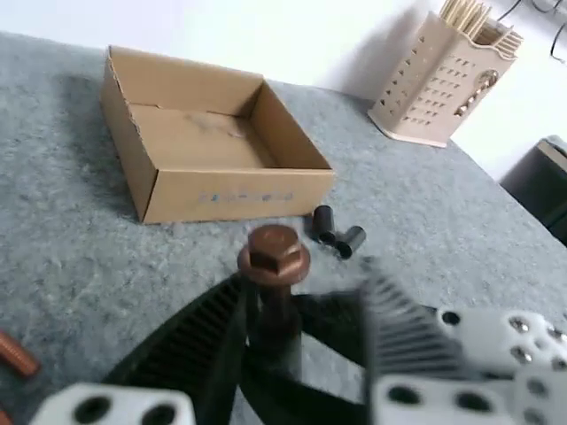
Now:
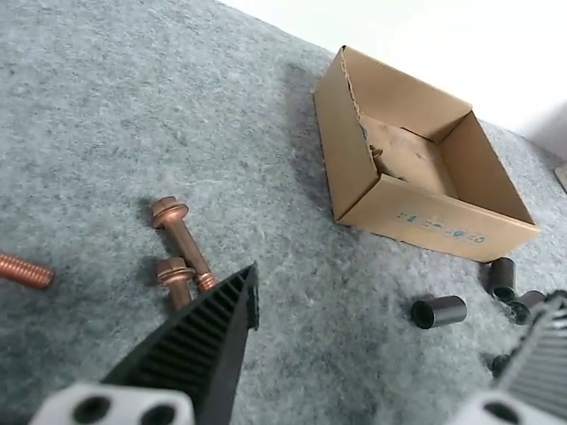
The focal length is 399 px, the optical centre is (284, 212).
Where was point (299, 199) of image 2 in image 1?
[100, 214]
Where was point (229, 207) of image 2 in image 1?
[14, 247]
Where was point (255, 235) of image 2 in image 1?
[50, 267]
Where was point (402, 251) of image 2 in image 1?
[224, 229]
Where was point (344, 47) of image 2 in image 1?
[110, 47]
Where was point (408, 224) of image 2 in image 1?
[215, 203]
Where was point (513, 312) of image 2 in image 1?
[337, 251]
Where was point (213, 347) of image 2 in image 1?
on the gripper
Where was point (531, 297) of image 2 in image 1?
[349, 233]
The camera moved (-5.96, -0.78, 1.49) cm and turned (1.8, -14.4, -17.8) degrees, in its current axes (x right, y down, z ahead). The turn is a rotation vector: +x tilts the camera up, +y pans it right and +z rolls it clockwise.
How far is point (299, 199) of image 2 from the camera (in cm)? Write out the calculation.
In image 1: (100, 214)
Lens distortion: small
With the camera's turn undone = (100, 214) rotated by (-1.8, 14.4, 17.8) degrees = (215, 189)
Disparity in x = 215 - 299 = -84 px
Pixels from centre = 215 - 284 = -69 px
Depth = (focal length * move right - pixels from centre * move ahead) / disparity = (399 * (-5.96) - (-69) * 1.49) / (-84) = (-2378.04 - (-102.81)) / (-84) = -2275.23 / (-84) = 27.1 cm
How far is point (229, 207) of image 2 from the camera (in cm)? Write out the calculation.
In image 1: (14, 247)
Lens distortion: small
With the camera's turn undone = (14, 247) rotated by (-1.8, 14.4, 17.8) degrees = (140, 195)
Disparity in x = 140 - 229 = -89 px
Pixels from centre = 140 - 284 = -144 px
Depth = (focal length * move right - pixels from centre * move ahead) / disparity = (399 * (-5.96) - (-144) * 1.49) / (-89) = (-2378.04 - (-214.56)) / (-89) = -2163.48 / (-89) = 24.3 cm
